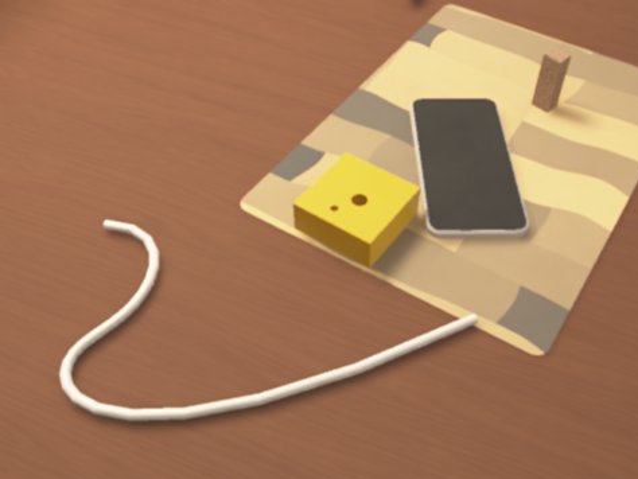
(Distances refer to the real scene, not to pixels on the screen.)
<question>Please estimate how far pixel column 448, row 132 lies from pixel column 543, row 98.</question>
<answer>95 millimeters</answer>
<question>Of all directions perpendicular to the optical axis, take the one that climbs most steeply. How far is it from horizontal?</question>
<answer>41°</answer>
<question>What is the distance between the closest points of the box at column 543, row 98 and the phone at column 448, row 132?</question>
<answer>33 millimeters</answer>
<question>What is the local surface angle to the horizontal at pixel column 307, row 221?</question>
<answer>90°</answer>
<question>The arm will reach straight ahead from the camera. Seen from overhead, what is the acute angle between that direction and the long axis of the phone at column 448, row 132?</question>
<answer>1°</answer>
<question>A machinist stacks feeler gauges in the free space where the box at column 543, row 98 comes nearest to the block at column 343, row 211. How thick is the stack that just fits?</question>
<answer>171 millimeters</answer>
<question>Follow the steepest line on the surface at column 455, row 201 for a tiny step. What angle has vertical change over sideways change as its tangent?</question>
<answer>0°</answer>
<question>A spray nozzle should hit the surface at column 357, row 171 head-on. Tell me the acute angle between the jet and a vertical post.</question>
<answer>0°</answer>
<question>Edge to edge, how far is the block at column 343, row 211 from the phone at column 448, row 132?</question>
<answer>4 millimeters</answer>
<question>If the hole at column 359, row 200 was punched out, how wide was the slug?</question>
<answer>12 millimeters</answer>
